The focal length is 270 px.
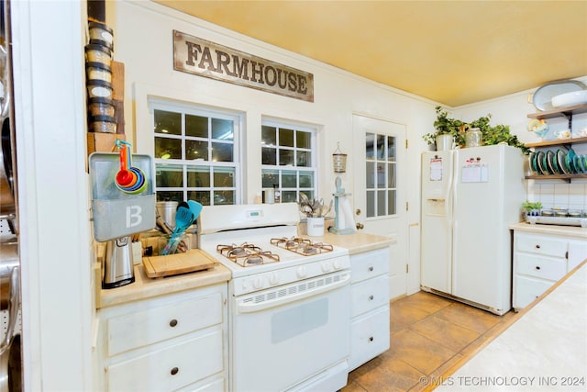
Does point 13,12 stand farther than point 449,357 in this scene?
No

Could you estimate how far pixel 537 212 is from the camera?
2818 millimetres

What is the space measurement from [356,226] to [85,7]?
2.33m

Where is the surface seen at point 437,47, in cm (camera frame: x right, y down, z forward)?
(114, -117, 214)

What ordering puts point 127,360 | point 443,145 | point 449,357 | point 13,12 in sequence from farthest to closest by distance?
point 443,145
point 449,357
point 127,360
point 13,12

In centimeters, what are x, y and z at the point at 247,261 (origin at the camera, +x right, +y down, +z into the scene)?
(-24, 34, 142)

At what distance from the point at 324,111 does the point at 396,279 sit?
2.02m

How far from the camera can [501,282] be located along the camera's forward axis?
106 inches

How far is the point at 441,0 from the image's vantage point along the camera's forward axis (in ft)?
5.28

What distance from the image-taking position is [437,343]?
7.40 ft

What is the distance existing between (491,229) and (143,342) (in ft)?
10.1

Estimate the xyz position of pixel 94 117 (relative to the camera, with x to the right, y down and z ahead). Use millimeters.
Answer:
(-779, -308, 1060)

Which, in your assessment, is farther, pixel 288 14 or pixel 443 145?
pixel 443 145

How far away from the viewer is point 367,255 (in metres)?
1.87

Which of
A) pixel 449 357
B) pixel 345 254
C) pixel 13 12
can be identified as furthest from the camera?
pixel 449 357

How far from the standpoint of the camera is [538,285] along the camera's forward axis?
102 inches

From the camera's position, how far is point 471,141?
2994 mm

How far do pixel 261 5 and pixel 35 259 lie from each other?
1.69 m

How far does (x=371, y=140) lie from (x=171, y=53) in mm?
1981

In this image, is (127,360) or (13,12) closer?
(13,12)

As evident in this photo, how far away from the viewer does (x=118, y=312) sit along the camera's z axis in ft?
3.54

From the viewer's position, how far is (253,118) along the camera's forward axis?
6.65 ft

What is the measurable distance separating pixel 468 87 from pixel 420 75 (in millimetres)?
731
